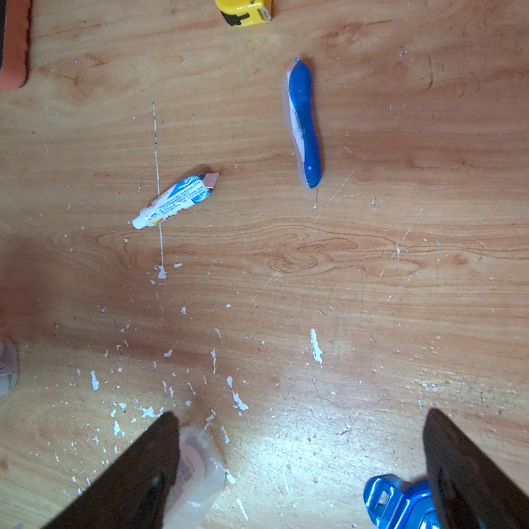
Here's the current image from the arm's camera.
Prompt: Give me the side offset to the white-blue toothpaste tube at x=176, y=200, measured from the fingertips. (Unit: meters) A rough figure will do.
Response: Left by 0.12 m

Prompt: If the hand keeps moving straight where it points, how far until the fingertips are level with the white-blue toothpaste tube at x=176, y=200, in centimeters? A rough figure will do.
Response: 21 cm

